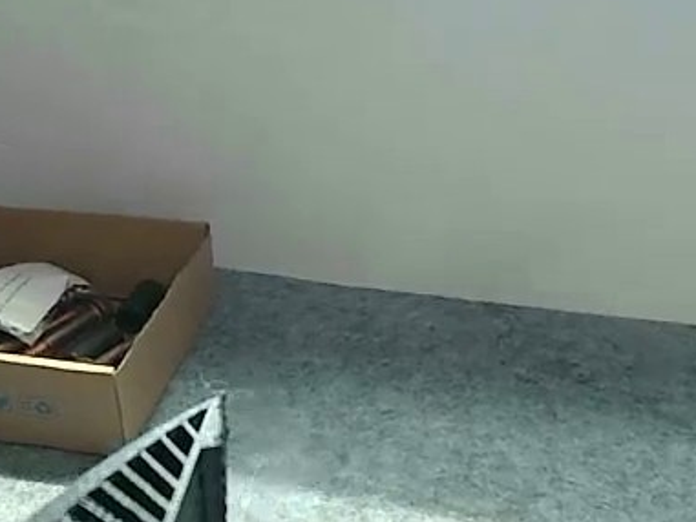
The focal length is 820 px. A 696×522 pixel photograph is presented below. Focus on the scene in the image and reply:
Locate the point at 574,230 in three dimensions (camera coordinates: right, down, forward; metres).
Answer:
(0.124, -0.016, 0.471)

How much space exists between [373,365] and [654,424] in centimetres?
13.7

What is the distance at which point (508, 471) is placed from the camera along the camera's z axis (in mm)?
370

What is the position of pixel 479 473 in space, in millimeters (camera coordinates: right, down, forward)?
(58, 94, 368)

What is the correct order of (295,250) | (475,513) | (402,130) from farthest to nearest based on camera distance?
(295,250), (402,130), (475,513)

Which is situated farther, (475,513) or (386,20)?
(386,20)

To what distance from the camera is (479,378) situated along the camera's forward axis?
0.432 metres

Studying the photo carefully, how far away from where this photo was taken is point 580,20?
0.420 meters

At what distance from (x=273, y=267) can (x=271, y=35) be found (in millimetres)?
144

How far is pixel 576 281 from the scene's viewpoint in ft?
1.591

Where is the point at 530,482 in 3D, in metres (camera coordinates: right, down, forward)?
(0.079, 0.097, 0.365)

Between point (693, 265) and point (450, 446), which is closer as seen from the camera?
point (450, 446)

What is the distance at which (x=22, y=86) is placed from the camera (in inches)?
19.43

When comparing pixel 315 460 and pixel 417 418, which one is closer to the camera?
pixel 315 460

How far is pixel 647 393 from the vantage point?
0.426 meters

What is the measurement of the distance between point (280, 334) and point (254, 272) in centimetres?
7.3

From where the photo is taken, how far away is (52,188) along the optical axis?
0.524 m

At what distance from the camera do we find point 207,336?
457 mm

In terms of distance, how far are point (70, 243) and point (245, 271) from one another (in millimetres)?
110

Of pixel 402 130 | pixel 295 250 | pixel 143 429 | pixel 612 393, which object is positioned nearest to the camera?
pixel 143 429

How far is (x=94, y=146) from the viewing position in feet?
1.652

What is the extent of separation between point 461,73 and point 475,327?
5.50 inches

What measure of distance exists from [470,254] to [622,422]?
13.1cm
